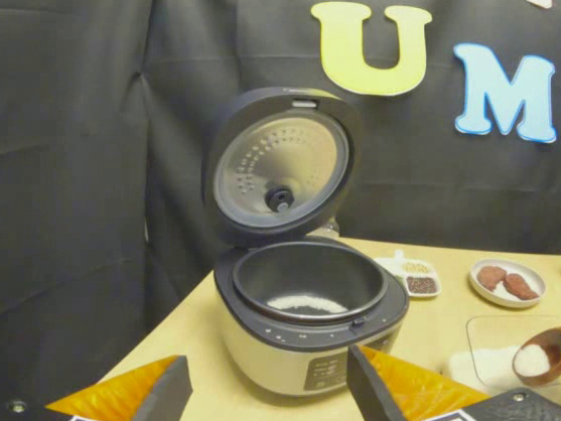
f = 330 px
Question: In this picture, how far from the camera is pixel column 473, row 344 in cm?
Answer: 48.2 centimetres

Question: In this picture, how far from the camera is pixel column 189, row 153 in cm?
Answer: 98.8 centimetres

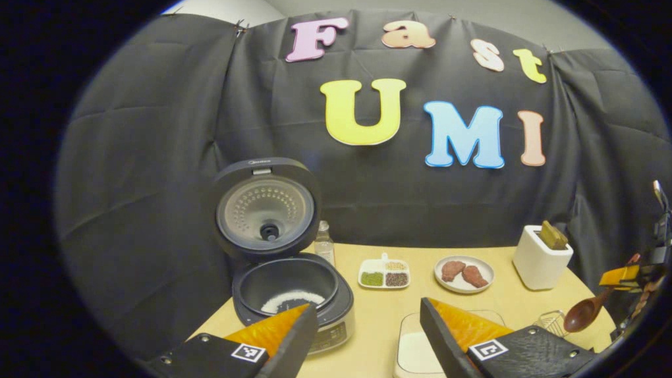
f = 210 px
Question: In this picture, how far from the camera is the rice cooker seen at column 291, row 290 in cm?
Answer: 48.3 centimetres

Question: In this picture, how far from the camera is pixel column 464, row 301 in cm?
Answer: 44.3 centimetres

